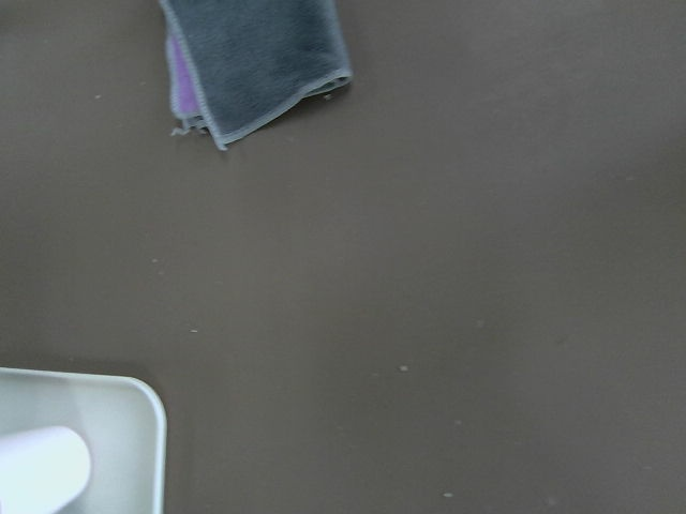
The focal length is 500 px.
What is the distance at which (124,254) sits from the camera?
1.220 feet

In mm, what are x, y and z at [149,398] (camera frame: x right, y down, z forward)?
(-141, 104, 358)

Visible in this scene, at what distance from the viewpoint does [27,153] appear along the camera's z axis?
0.400m

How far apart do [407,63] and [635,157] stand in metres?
0.149

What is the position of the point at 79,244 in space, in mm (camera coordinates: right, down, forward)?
(-204, -8, 382)

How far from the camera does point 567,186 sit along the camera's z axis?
29.6 cm

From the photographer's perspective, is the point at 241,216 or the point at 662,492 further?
the point at 241,216

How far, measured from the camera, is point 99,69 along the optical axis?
0.386m

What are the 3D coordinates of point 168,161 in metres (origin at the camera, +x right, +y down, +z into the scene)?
(-0.130, -0.070, 0.366)

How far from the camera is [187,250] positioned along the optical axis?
358mm

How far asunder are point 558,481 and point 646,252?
143mm

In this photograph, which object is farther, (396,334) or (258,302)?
(258,302)

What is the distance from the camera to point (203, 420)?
0.349 meters

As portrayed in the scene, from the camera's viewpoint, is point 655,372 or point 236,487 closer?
point 655,372

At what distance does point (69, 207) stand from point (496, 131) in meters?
0.322

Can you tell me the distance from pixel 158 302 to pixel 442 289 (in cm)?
20.5

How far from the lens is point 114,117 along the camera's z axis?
0.380 meters

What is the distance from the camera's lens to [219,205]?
1.160ft

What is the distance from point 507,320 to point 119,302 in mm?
276

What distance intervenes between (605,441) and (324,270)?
7.71 inches

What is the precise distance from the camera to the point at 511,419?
298mm
